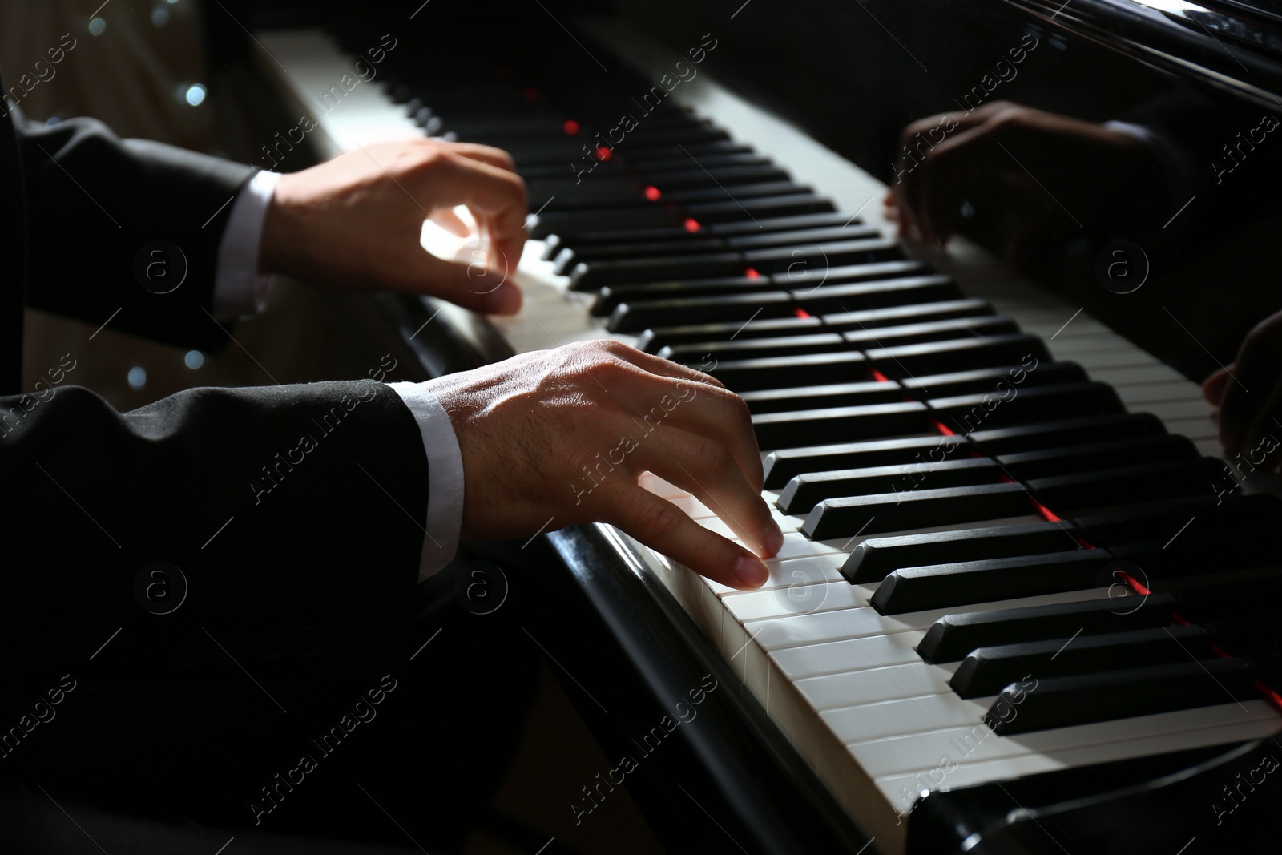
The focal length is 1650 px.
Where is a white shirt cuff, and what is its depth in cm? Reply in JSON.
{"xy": [437, 476], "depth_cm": 67.6}
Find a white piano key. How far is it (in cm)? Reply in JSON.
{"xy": [880, 622], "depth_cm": 62.4}
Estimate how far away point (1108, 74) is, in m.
0.667
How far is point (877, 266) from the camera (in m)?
0.833
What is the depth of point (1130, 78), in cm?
65.7
